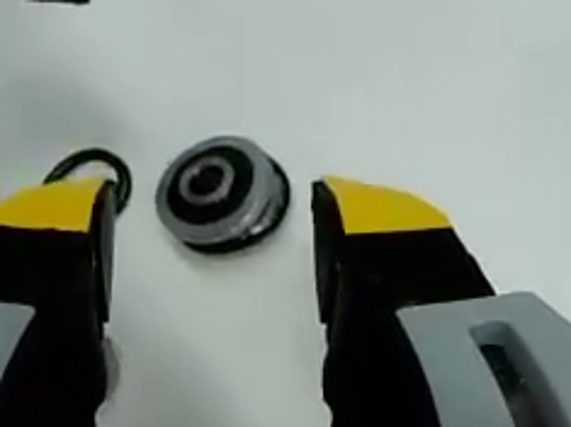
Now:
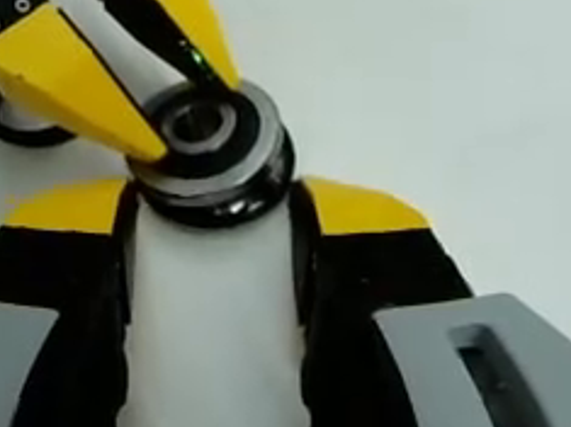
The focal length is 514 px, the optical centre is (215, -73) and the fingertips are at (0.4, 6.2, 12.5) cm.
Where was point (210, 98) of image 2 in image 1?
[207, 154]
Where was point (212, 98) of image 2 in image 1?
[209, 153]
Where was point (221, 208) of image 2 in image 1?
[234, 238]
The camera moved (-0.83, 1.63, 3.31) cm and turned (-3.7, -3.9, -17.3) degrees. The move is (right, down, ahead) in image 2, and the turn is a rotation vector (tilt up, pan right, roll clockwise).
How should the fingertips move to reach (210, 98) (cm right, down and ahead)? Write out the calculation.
Same point in image 1: (207, 154)
Lens distortion: too large to triangulate
Depth by eye ≈ 13.2 cm
Right of the camera ≈ -0.1 cm
Down from the camera ≈ 4.6 cm
From the fingertips = (right, down, depth) - fingertips = (-0.1, 4.6, 13.2) - (0.4, 6.2, 12.5) = (-0.5, -1.6, 0.7) cm
Would the fingertips close on that exact spot? maybe
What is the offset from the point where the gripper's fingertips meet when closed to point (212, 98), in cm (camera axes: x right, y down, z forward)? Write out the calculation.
Same point in image 1: (209, 153)
Lens distortion: too large to triangulate
Depth by eye ≈ 13.2 cm
Right of the camera ≈ -0.1 cm
Down from the camera ≈ 4.6 cm
From the fingertips = (right, down, depth) - fingertips = (-0.1, 4.6, 13.2) - (0.4, 6.2, 12.5) = (-0.5, -1.6, 0.7) cm
Would the fingertips close on that exact spot? maybe
